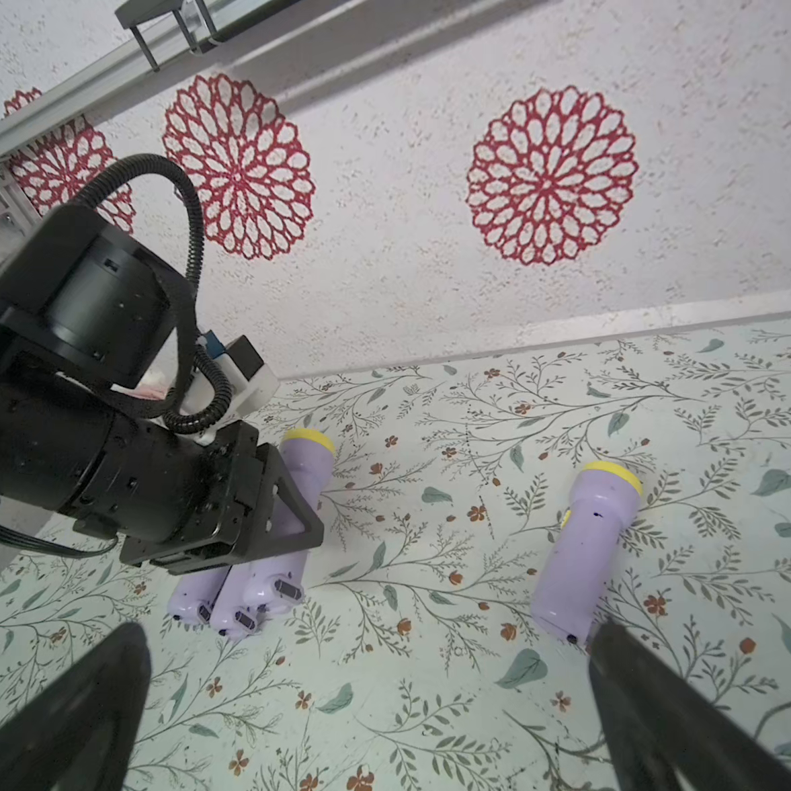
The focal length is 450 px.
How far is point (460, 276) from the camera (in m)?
0.58
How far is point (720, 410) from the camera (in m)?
0.40
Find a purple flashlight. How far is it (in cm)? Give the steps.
Pixel: (607, 485)
Endpoints: (554, 634), (618, 464)
Apparent span = √((618 − 554)² + (634 − 464)²) = 182 px
Actual span ≈ 12.4 cm
Depth = focal length × actual span / apparent span = 450 × 12.4 / 182 = 30.7 cm
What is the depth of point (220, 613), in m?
0.38
